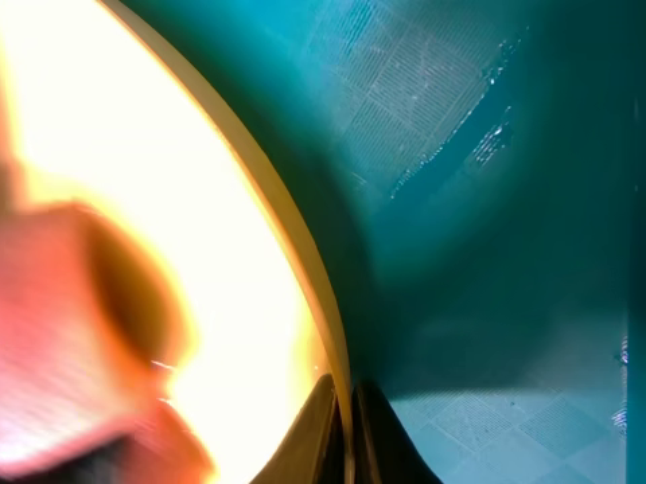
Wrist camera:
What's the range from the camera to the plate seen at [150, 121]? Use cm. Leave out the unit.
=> 9.0
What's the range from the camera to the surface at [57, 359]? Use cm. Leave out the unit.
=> 10.3
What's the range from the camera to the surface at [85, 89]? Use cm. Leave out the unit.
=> 9.1
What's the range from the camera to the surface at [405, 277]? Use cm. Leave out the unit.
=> 8.2
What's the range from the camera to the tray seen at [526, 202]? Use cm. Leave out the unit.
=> 6.9
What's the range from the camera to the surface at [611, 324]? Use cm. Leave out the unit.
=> 7.2
